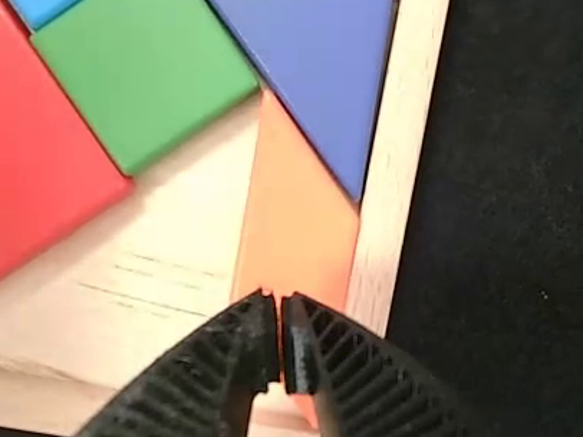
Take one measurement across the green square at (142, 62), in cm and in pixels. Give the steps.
True size ~ 3.6 cm
Endpoints: (77, 108), (214, 13)
Apparent size = sqrt((214 - 77)**2 + (108 - 13)**2) = 167 px
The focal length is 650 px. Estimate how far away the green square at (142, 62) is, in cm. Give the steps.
Depth = focal length * true size / apparent size = 650 * 3.6 / 167 = 14.0 cm
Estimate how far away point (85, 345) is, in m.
0.154
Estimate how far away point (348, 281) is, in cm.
14.8
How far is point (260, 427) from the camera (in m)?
0.151
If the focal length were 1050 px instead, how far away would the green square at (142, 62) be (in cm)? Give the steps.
Depth = focal length * true size / apparent size = 1050 * 3.6 / 167 = 22.6 cm
